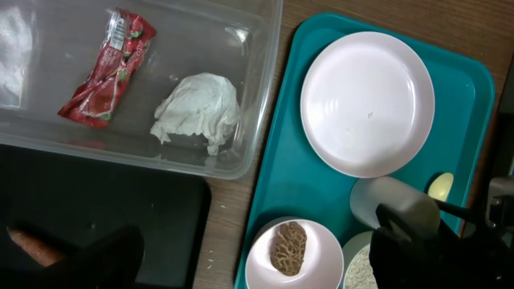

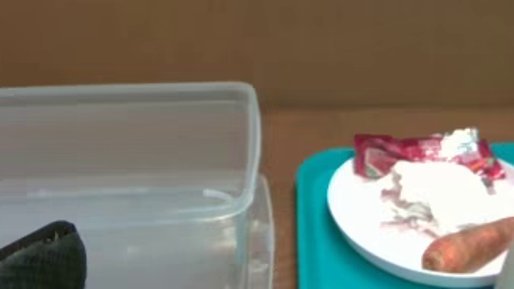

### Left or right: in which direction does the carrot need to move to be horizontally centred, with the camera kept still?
left

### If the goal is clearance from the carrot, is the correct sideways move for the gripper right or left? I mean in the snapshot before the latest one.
right

